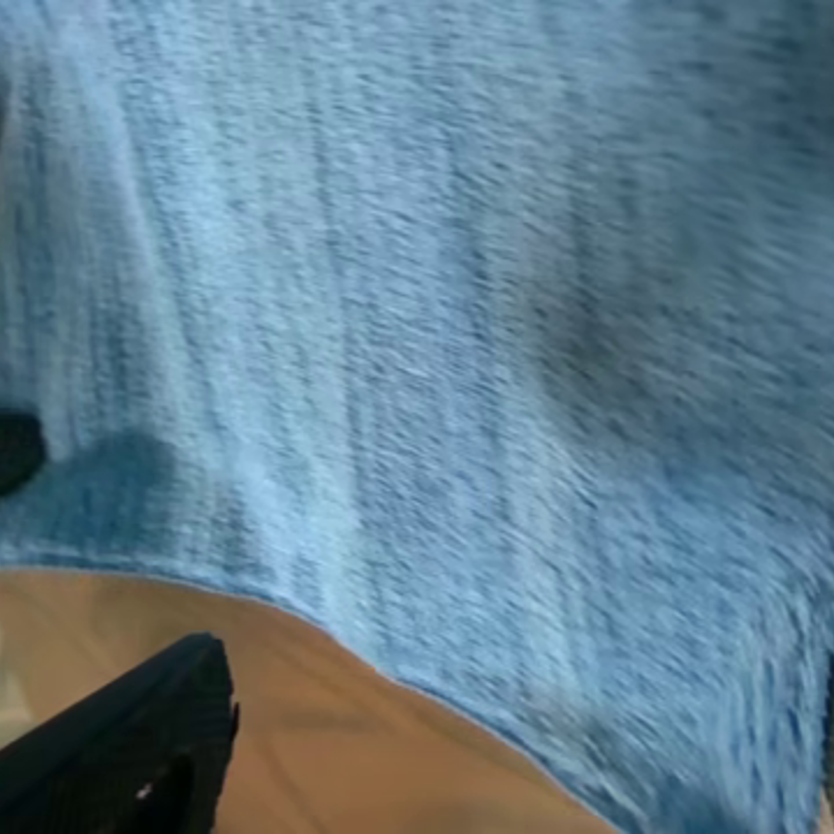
- fingertip plane to the cloth at (448, 267) (mm): 48
- the cloth at (448, 267) left-right relation to gripper: left
- Cam-frame TCP up/down to face the cloth at (448, 267): up
